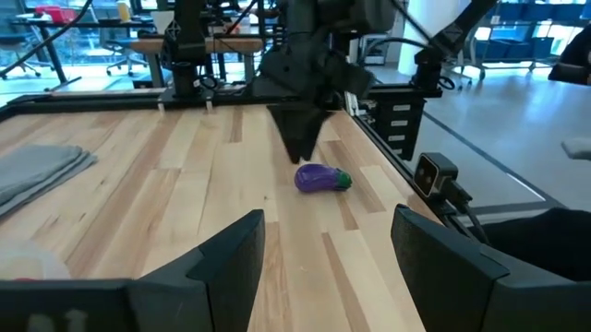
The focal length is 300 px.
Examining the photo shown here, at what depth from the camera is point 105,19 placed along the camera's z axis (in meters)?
3.365

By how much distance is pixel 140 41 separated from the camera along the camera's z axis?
1730 millimetres

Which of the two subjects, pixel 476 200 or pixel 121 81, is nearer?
pixel 476 200

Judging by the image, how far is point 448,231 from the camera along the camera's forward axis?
0.273ft

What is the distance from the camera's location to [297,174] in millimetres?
399

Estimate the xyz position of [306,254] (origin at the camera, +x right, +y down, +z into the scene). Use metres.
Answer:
(0.008, 0.089, 0.307)

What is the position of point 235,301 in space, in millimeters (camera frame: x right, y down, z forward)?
(-16, 33, 73)

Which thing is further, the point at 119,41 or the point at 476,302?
the point at 119,41

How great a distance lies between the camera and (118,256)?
0.300 m

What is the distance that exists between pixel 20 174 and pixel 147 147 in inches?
6.69

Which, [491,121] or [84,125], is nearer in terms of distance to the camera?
[84,125]

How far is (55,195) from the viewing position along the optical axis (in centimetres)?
38.9

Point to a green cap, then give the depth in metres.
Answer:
[342,180], 0.398 metres

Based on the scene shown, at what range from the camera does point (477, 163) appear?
2340 millimetres

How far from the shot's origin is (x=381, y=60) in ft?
15.888

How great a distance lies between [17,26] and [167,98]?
14.590ft

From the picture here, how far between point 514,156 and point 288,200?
2.750m

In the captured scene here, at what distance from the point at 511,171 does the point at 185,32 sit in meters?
2.472
